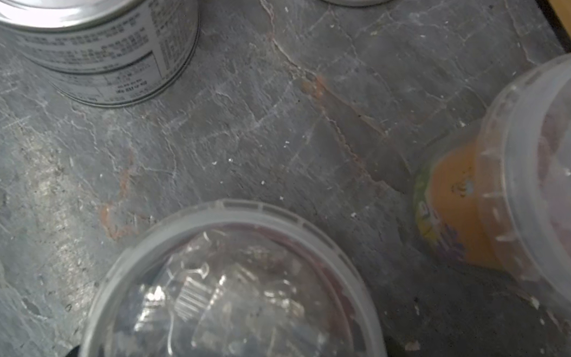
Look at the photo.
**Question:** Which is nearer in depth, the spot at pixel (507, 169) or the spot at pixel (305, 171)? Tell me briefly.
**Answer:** It's the spot at pixel (507, 169).

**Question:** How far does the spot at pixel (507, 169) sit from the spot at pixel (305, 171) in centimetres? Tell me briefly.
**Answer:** Around 7.3 cm.

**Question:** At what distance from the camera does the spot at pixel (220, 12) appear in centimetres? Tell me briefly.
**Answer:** The depth is 15.8 cm.

